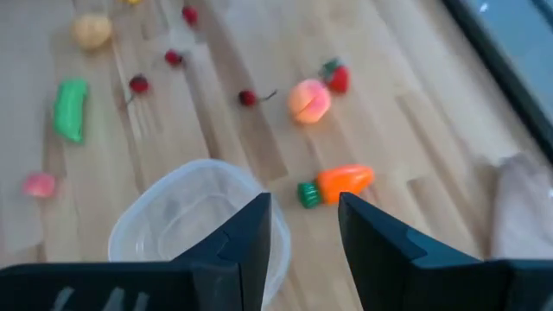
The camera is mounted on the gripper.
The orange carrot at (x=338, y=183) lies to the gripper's right.
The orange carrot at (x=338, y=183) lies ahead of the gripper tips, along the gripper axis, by 19.9 centimetres.
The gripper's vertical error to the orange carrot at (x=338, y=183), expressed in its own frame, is 8.8 centimetres down.
